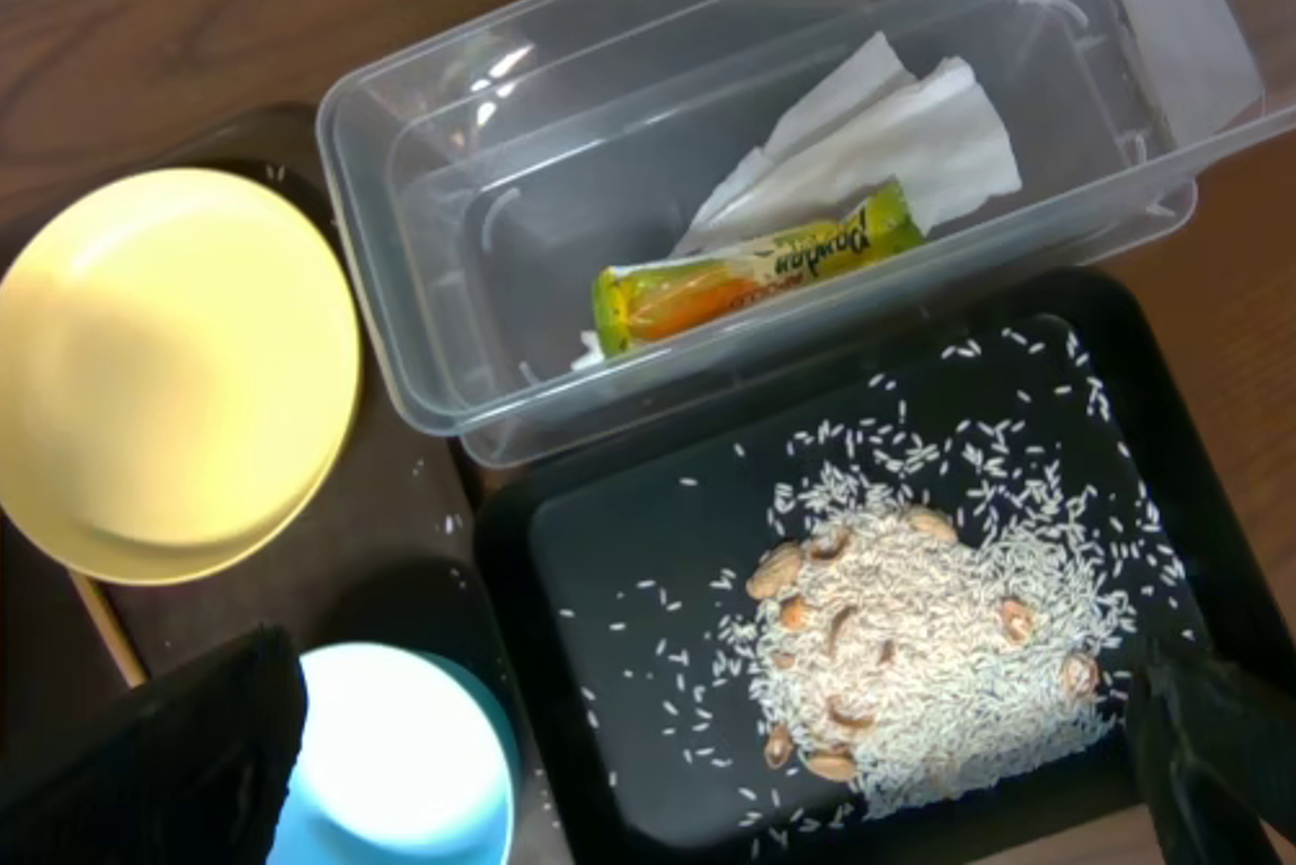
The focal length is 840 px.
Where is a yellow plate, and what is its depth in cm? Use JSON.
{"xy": [163, 360], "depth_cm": 38.7}
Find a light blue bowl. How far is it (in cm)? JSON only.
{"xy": [406, 770], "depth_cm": 35.0}
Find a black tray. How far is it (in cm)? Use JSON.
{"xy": [600, 525], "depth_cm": 35.5}
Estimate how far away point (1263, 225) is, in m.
0.34
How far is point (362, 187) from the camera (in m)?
0.29
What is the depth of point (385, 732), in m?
0.35
